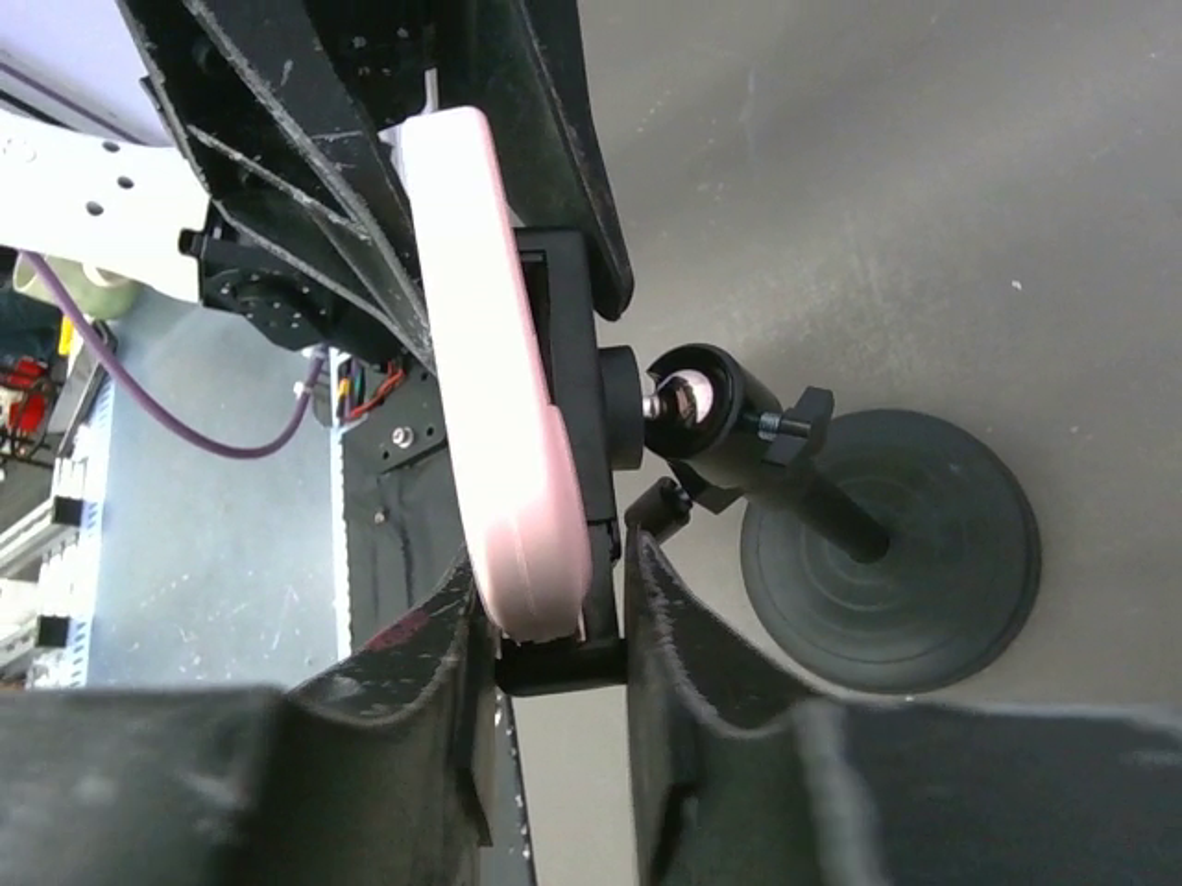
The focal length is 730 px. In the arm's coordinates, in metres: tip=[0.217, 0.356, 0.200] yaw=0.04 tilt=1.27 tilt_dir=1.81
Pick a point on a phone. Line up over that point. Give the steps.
Phone: at (499, 407)
Spot straight below the gripper: (817, 623)
Gap right in the image: about 0.030 m (measured in the arm's xy plane; from this camera angle, the point appears left of the landing spot)
Gap up in the image: about 0.003 m
Image right, in the arm's axes = (cos(yaw), sin(yaw)) = (cos(0.04), sin(0.04)) = (0.999, 0.040)
Image up, in the arm's axes = (-sin(yaw), cos(yaw)) = (-0.040, 0.999)
Move = gap right * image right + gap up * image up = 0.030 * (0.999, 0.040) + 0.003 * (-0.040, 0.999) = (0.030, 0.004) m
Goal = tip + move = (0.217, 0.356) + (0.030, 0.004) = (0.247, 0.360) m
Length of the move = sqrt(0.030^2 + 0.004^2) = 0.030 m
Already lined up (within 0.02 m)? 0.030 >= 0.02, so no
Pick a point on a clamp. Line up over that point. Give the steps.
Clamp: at (564, 656)
Spot straight below the gripper: (817, 623)
Gap right in the image: about 0.010 m (measured in the arm's xy plane; from this camera angle, the point appears left of the landing spot)
Gap up in the image: about -0.023 m
Image right, in the arm's axes = (cos(yaw), sin(yaw)) = (cos(0.04), sin(0.04)) = (0.999, 0.040)
Image up, in the arm's axes = (-sin(yaw), cos(yaw)) = (-0.040, 0.999)
Move = gap right * image right + gap up * image up = 0.010 * (0.999, 0.040) + (-0.023) * (-0.040, 0.999) = (0.011, -0.023) m
Goal = tip + move = (0.217, 0.356) + (0.011, -0.023) = (0.228, 0.333) m
Length of the move = sqrt(0.011^2 + (-0.023)^2) = 0.025 m
Already lined up (within 0.02 m)? 0.025 >= 0.02, so no
